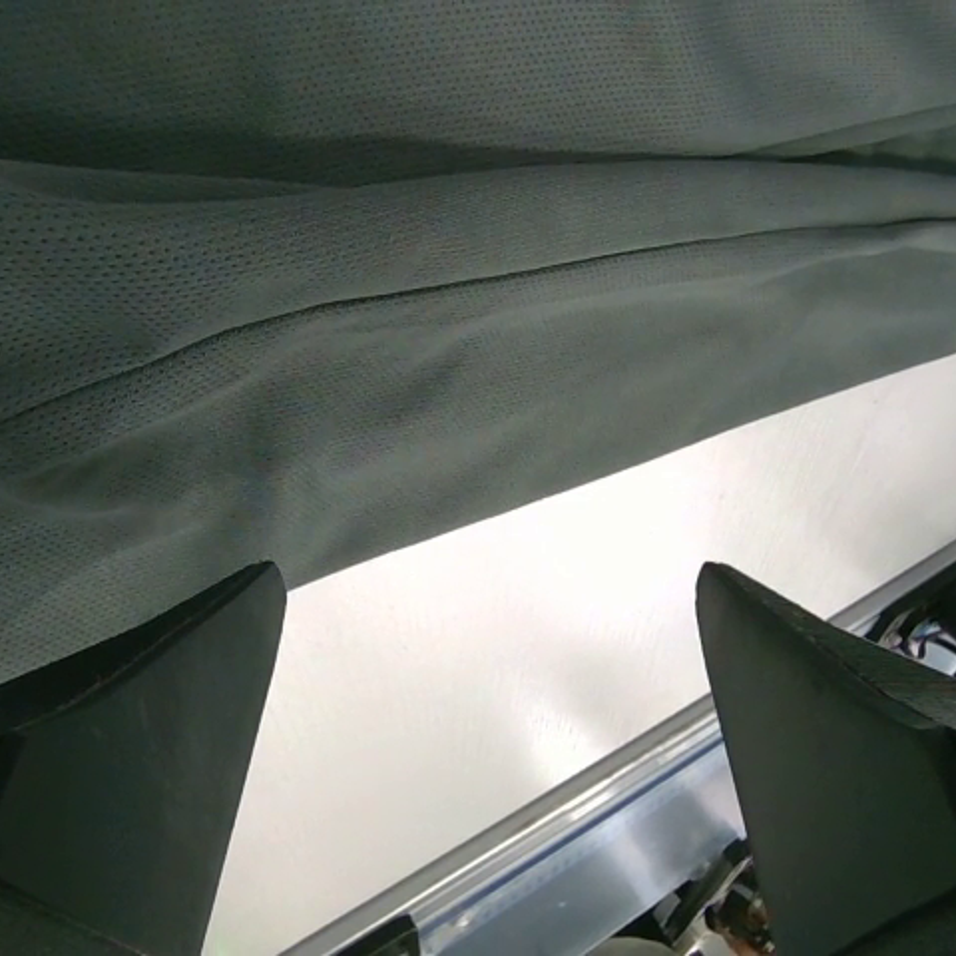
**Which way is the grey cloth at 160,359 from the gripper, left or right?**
left

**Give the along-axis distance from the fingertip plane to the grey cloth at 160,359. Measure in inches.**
0.5

